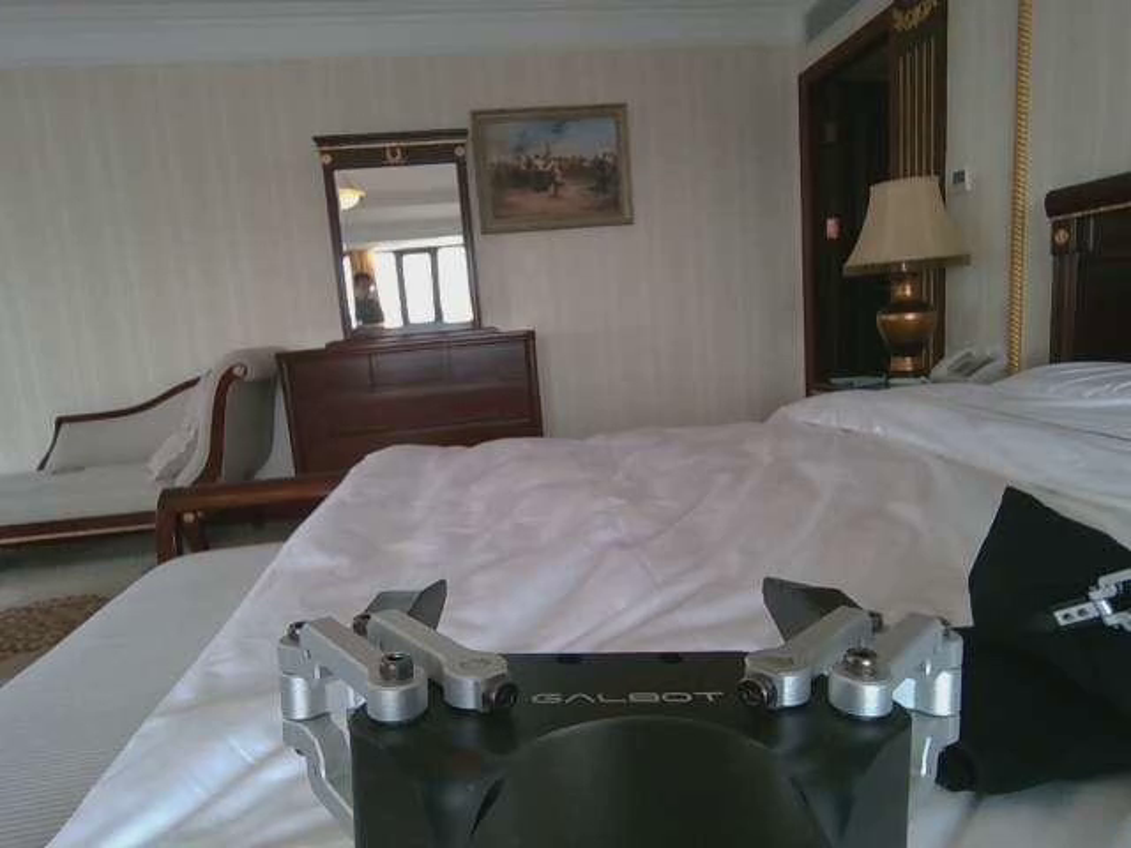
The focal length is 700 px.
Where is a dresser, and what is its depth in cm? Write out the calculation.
Position in the image: (363, 398)
Edges: (288, 414), (536, 373)
Span in the image = √((536 - 288)² + (414 - 373)²) = 251 px
True span ≈ 113.8 cm
Distance = focal length × true span / span in the image = 700 × 113.8 / 251 = 317.4 cm
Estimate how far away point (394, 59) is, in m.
3.418
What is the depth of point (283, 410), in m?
3.354
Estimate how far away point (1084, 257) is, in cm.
205.7
